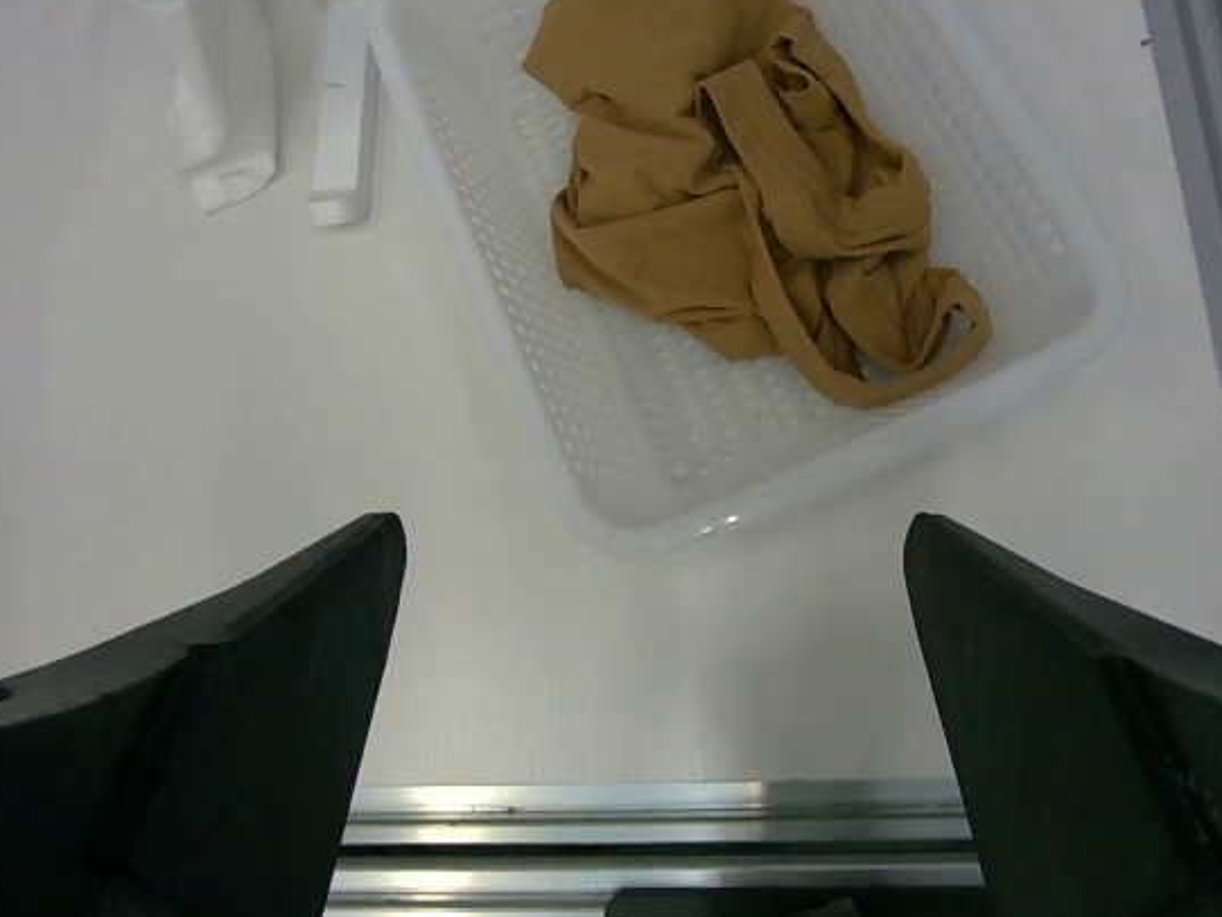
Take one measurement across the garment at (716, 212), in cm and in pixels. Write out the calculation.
True size ≈ 17.5 cm
Opposite edges: (600, 297), (864, 106)
Apparent size = √((864 - 600)² + (297 - 106)²) = 326 px
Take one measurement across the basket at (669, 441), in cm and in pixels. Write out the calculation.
True size ≈ 26.4 cm
Opposite edges: (466, 286), (990, 59)
Apparent size = √((990 - 466)² + (286 - 59)²) = 571 px
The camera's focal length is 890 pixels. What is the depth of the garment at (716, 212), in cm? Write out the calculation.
Depth = focal length × true size / apparent size = 890 × 17.5 / 326 = 47.8 cm
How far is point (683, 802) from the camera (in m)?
0.443
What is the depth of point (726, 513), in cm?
37.5
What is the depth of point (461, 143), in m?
0.470
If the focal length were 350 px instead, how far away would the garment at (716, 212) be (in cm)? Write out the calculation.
Depth = focal length × true size / apparent size = 350 × 17.5 / 326 = 18.8 cm
